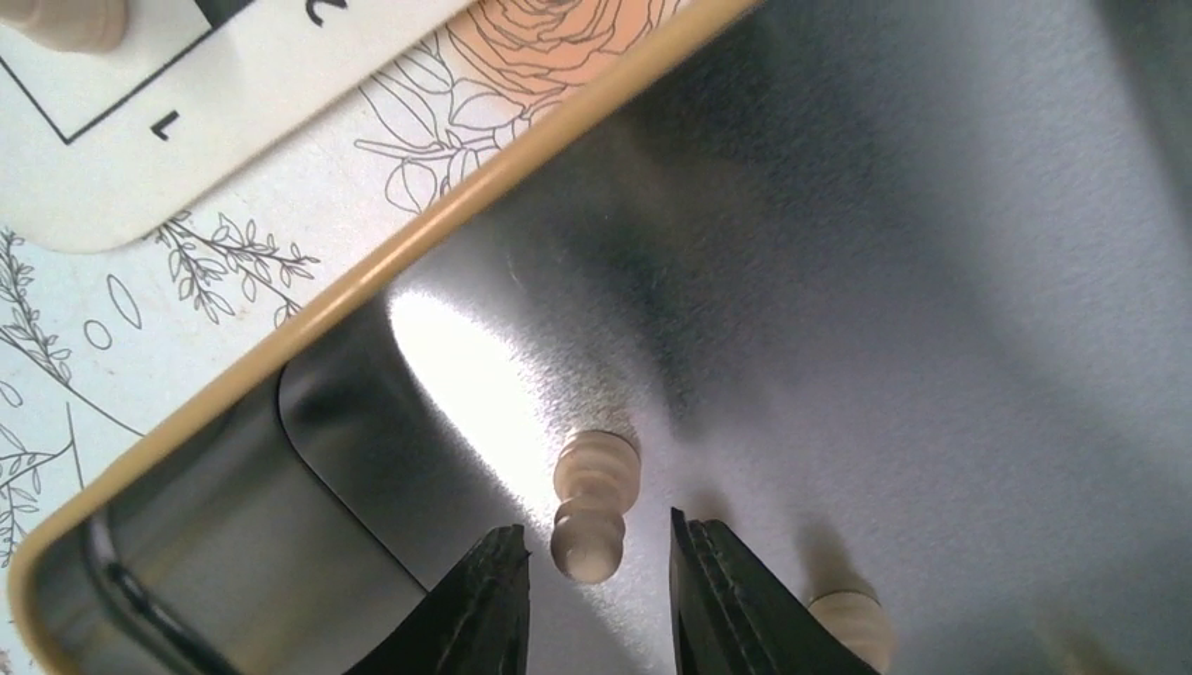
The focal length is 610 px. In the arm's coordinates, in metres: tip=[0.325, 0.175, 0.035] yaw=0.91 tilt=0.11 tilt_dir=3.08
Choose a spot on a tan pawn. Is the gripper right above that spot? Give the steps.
Tan pawn: at (598, 470)
Going straight down, the gripper lands at: (610, 557)
Offset right in the picture ≈ -0.004 m
Offset up in the picture ≈ 0.006 m
Picture right, in the arm's axes = (cos(yaw), sin(yaw)) = (cos(0.91), sin(0.91)) = (0.614, 0.790)
Picture up, in the arm's axes = (-sin(yaw), cos(yaw)) = (-0.790, 0.614)
Move = offset right × picture right + offset up × picture up = -0.004 × (0.614, 0.790) + 0.006 × (-0.790, 0.614) = (-0.007, 0.001) m
Goal = tip + move = (0.325, 0.175) + (-0.007, 0.001) = (0.318, 0.176) m
Distance to move = √((-0.007)² + 0.001²) = 0.007 m
Lined up (within 0.02 m)? 0.007 < 0.02, so yes
